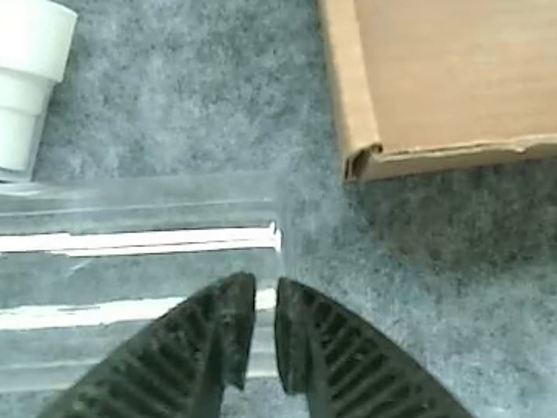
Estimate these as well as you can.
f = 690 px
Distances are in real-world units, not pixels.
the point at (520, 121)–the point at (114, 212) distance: 9.7 cm
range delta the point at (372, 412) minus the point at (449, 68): -6.3 cm
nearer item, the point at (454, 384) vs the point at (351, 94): the point at (351, 94)
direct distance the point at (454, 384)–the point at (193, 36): 10.2 cm
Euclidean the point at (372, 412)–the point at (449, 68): 9.2 cm
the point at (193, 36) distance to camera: 16.7 cm
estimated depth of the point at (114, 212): 16.6 cm
